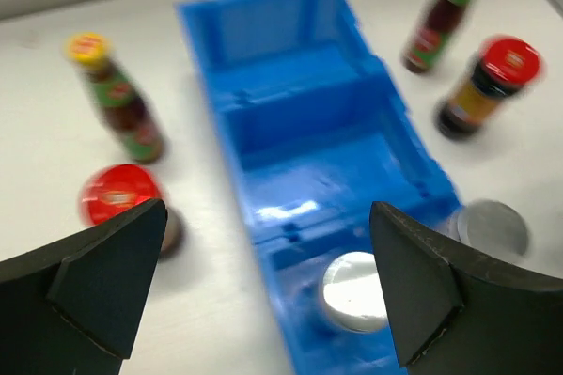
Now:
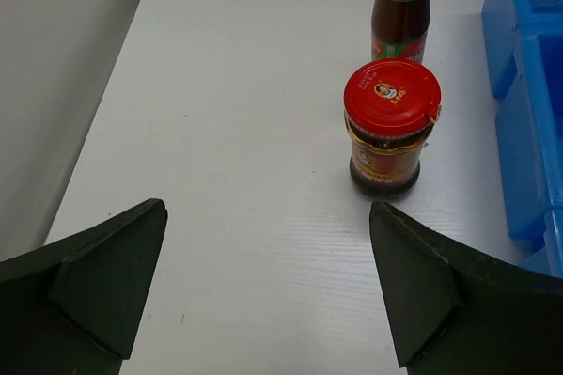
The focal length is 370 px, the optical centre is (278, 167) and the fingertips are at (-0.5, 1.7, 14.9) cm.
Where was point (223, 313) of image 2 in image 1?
out of view
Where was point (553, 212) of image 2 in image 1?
[254, 245]
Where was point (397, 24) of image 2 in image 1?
[121, 120]
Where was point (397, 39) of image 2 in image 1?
[128, 127]
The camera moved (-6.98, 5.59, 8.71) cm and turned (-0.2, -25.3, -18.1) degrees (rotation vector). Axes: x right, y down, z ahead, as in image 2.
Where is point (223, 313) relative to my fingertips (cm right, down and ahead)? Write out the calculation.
Same point in image 1: out of view, so can't triangulate
Depth by eye: about 34.6 cm
Right of the camera: about -5.2 cm
Down from the camera: about 13.8 cm
From the fingertips = (right, down, depth) - fingertips = (-5.2, 13.8, 34.6) - (-0.5, 1.7, 14.9) = (-4.7, 12.1, 19.7) cm
Between the fingers? no
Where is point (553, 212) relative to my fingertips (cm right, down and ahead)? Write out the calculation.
Same point in image 1: (254, 245)
Lens distortion: small
Corrected for the turn = (254, 245) rotated by (0.2, 25.3, 18.1) degrees = (396, 263)
Parallax in x = 396 - 553 = -157 px
Pixels from centre = 396 - 278 = 118 px
Depth = (focal length * move right - pixels from centre * move ahead) / parallax = (370 * (-6.98) - 118 * 8.71) / (-157) = (-2582.6 - 1027.78) / (-157) = -3610.38 / (-157) = 23.0 cm
Right of the camera: about 17.3 cm
Down from the camera: about 2.9 cm
From the fingertips = (right, down, depth) - fingertips = (17.3, 2.9, 23.0) - (-0.5, 1.7, 14.9) = (17.8, 1.2, 8.1) cm
Between the fingers? no
